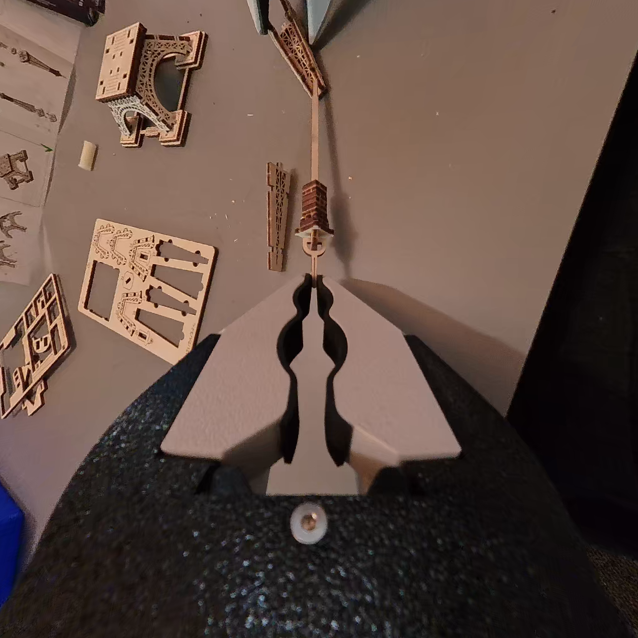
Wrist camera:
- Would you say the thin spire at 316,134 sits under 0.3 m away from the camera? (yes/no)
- Yes
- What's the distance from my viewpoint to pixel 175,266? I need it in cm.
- 22.8 cm
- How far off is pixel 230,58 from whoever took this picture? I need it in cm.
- 21.3 cm
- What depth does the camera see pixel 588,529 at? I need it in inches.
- 7.1 in
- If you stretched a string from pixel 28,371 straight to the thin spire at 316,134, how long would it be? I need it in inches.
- 15.7 in
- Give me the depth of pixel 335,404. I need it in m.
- 0.075 m
